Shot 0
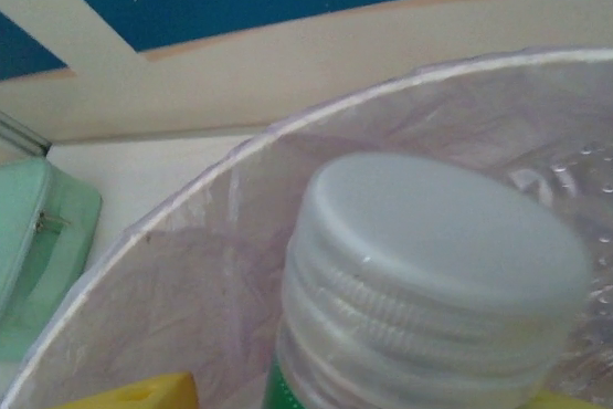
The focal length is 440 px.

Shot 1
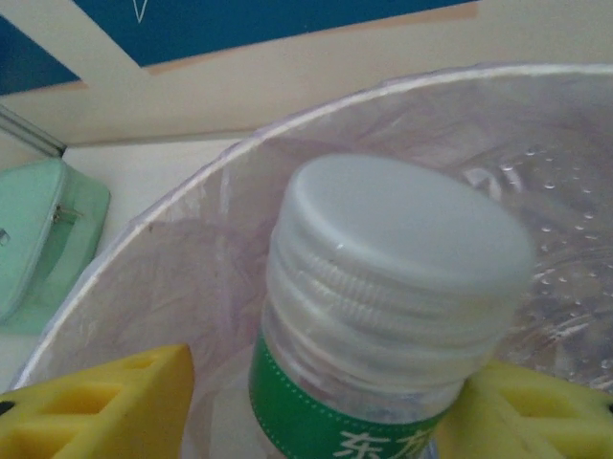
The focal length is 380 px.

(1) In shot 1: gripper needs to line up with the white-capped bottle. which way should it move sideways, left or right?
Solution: right
